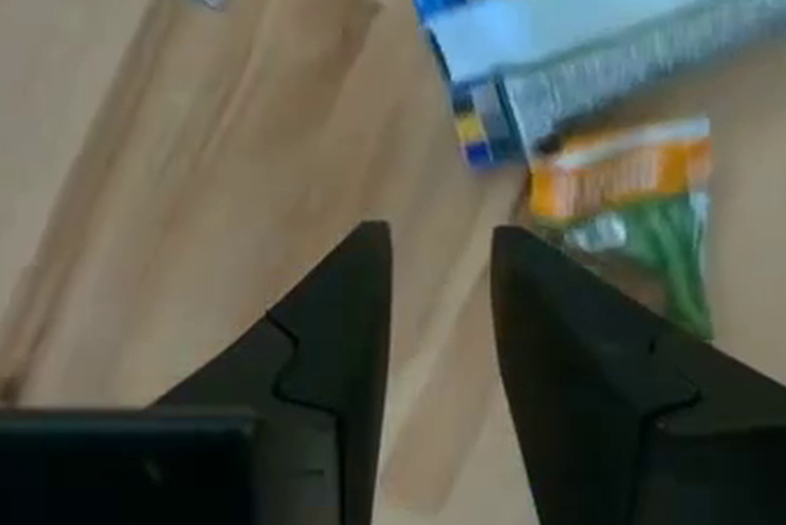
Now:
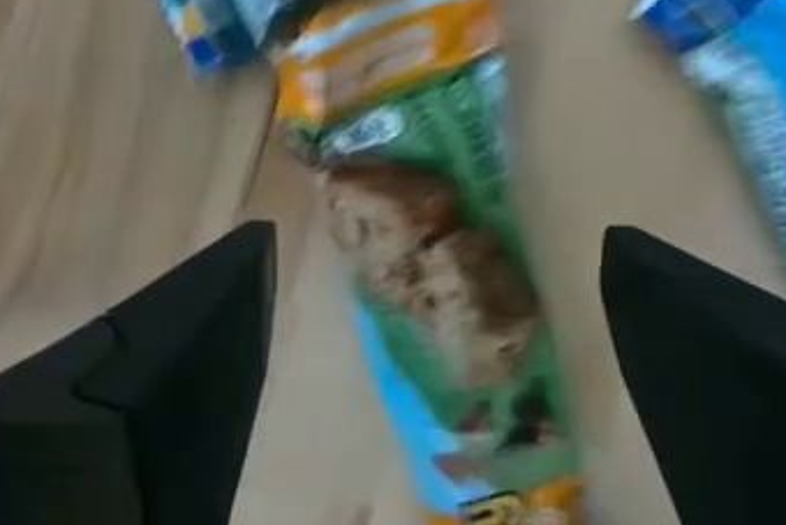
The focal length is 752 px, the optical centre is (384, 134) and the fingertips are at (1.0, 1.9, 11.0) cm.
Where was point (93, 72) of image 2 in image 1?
[387, 156]
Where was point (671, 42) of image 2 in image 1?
out of view
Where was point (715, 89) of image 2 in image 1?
out of view
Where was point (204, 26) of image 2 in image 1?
[483, 134]
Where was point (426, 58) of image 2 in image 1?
[653, 184]
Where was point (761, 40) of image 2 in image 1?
out of view
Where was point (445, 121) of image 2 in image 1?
[665, 236]
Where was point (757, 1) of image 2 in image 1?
out of view
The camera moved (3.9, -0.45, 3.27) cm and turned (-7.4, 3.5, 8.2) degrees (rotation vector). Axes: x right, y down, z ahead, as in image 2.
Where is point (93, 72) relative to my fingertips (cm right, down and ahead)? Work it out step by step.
Match in image 1: (387, 156)
Lens distortion: small
Without the rotation = (387, 156) rotated by (7.4, -3.5, -8.2) degrees = (337, 62)
Parallax in x = 337 - 93 = 244 px
Pixels from centre = 337 - 384 = -47 px
Depth = (focal length * move right - pixels from centre * move ahead) / parallax = (752 * 3.9 - (-47) * 3.27) / 244 = (2932.8 - (-153.69)) / 244 = 3086.49 / 244 = 12.6 cm
Right of the camera = (x - centre x) * depth / focal length = (93 - 384) * 12.6 / 752 = -4.9 cm
Down from the camera = (y - centre y) * depth / focal length = (72 - 134) * 12.6 / 752 = -1.0 cm
Offset = (right, down, depth) - fingertips = (-4.9, -1.0, 12.6) - (1.0, 1.9, 11.0) = (-5.9, -2.9, 1.6) cm
Between the fingers? no
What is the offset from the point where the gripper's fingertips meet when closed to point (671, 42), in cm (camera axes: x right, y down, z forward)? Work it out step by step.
Match in image 1: out of view, so can't triangulate
Depth by eye: about 13.4 cm
Right of the camera = (x - centre x) * depth / focal length = (671 - 384) * 13.4 / 752 = 5.1 cm
Down from the camera = (y - centre y) * depth / focal length = (42 - 134) * 13.4 / 752 = -1.6 cm
Offset = (right, down, depth) - fingertips = (5.1, -1.6, 13.4) - (1.0, 1.9, 11.0) = (4.1, -3.5, 2.4) cm
Between the fingers? no
